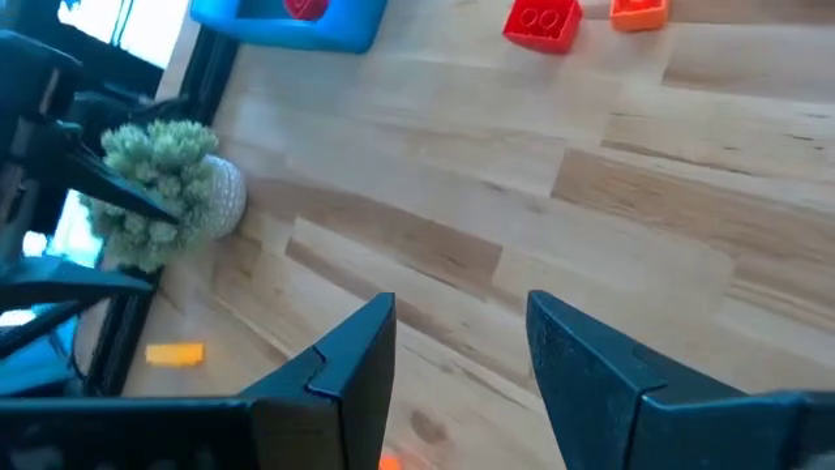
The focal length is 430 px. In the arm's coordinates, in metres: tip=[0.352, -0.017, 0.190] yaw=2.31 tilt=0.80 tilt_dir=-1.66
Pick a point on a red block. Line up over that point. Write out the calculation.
Red block: at (543, 20)
Where the gripper would land: (620, 318)
Offset right in the image ~ -0.029 m
Offset up in the image ~ 0.212 m
Image right, in the arm's axes = (cos(yaw), sin(yaw)) = (cos(2.31), sin(2.31)) = (-0.674, 0.739)
Image up, in the arm's axes = (-sin(yaw), cos(yaw)) = (-0.739, -0.674)
Move = offset right * image right + offset up * image up = -0.029 * (-0.674, 0.739) + 0.212 * (-0.739, -0.674) = (-0.137, -0.164) m
New position = tip + move = (0.352, -0.017) + (-0.137, -0.164) = (0.215, -0.181) m
Distance to move = sqrt((-0.137)**2 + (-0.164)**2) = 0.214 m
Lined up before moving (within 0.02 m)? 0.214 >= 0.02, so no
